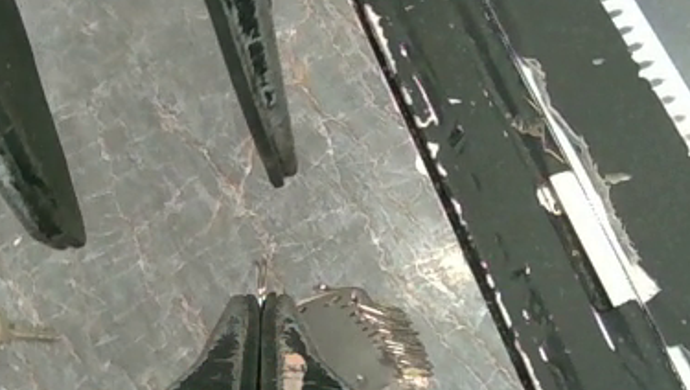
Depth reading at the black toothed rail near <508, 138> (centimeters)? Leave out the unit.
41.4
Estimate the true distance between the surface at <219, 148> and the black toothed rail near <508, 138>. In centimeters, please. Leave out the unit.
15.3
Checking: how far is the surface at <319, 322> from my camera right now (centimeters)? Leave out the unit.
38.9
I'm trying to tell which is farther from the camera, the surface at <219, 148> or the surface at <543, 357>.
surface at <219, 148>
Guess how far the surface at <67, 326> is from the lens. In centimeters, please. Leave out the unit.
41.3
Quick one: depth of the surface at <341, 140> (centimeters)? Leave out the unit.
42.6
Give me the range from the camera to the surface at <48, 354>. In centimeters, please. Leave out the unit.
40.9
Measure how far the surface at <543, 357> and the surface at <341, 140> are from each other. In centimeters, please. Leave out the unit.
14.9
